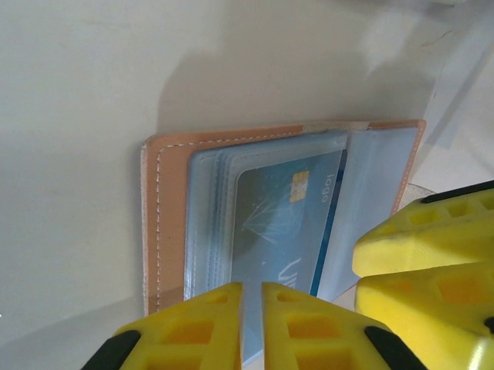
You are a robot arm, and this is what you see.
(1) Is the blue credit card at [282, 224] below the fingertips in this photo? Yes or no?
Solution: No
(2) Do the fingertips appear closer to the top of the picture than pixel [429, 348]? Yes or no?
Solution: Yes
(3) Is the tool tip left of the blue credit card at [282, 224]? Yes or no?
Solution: Yes
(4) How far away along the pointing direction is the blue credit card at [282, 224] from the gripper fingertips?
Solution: ~0.8in
